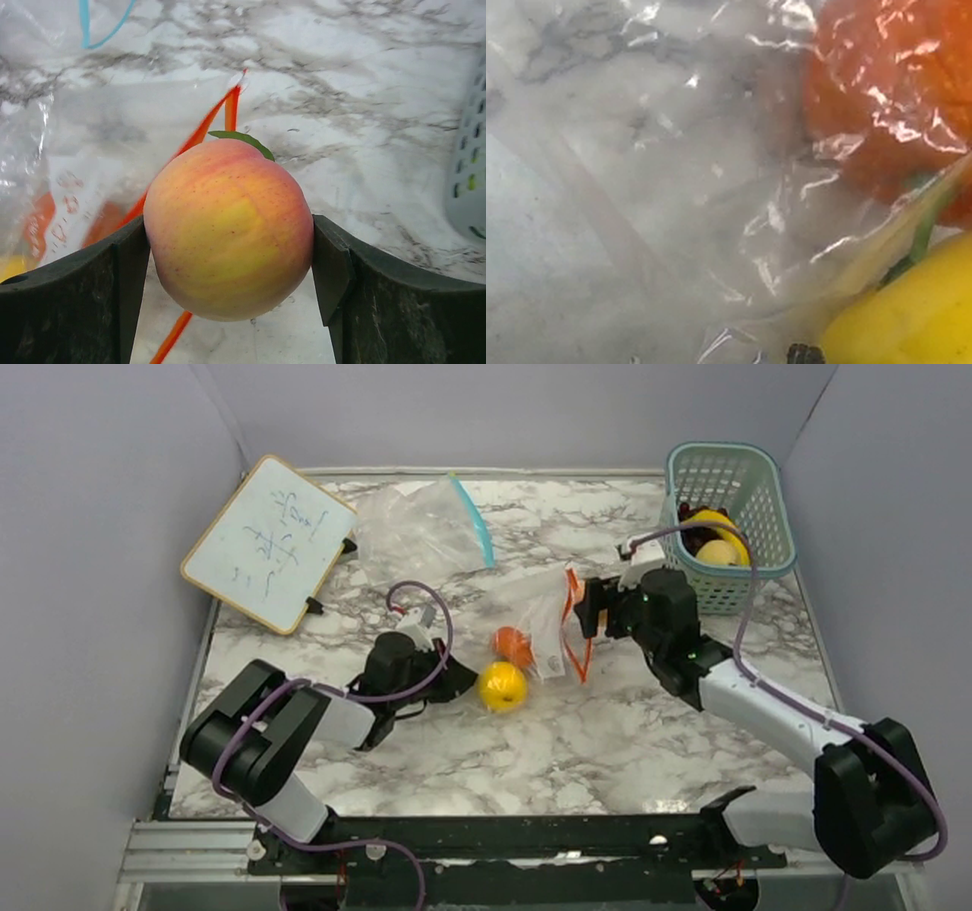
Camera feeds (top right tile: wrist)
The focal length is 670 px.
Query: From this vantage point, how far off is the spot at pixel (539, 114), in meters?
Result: Approximately 0.146 meters.
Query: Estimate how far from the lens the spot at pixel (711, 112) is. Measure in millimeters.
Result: I'd estimate 171 millimeters.
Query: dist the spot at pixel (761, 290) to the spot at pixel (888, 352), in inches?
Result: Best guess: 1.6 inches.
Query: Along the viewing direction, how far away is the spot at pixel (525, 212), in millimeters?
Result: I'd estimate 141 millimeters.
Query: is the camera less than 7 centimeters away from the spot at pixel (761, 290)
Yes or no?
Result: no
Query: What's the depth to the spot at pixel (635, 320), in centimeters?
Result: I'd estimate 15.0 centimeters.
